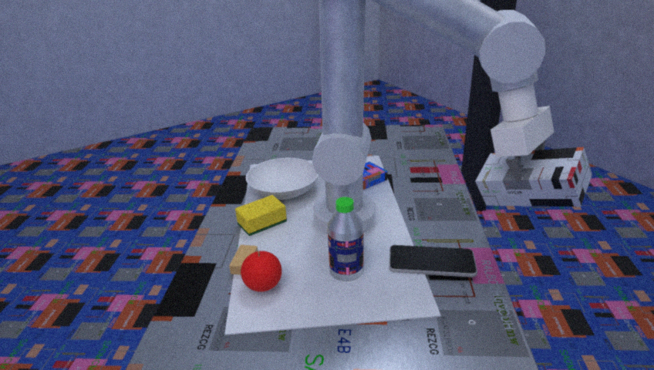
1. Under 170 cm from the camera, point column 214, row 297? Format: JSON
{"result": true}
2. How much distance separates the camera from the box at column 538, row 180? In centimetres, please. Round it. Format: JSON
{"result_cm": 81}
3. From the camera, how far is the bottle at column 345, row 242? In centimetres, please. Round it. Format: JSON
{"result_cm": 78}
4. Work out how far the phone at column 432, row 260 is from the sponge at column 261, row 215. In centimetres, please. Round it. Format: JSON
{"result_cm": 35}
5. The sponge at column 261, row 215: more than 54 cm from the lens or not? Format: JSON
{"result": true}
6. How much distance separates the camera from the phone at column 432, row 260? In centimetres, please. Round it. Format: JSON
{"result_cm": 85}
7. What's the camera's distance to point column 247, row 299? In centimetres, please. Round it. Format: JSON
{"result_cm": 80}
